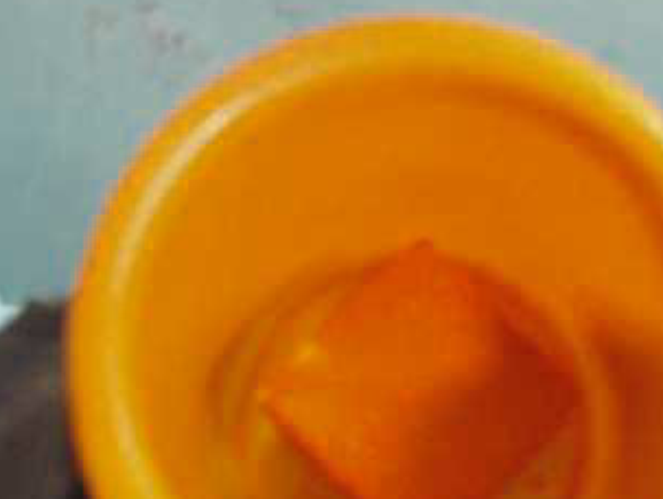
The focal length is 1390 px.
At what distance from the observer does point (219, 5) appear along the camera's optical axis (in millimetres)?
238

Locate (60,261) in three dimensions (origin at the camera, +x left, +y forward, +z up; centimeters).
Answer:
(4.4, 23.1, -0.2)

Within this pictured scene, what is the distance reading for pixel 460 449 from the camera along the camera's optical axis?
0.14 metres

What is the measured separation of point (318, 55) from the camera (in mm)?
112

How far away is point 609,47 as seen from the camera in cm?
23.4

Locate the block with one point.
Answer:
[419, 397]

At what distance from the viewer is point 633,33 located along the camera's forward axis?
0.768 ft

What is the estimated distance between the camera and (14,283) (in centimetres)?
23.1

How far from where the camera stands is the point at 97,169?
233mm

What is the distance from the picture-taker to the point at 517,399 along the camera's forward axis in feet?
0.46

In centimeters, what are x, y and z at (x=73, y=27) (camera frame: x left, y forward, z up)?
(4.4, 23.9, 3.8)
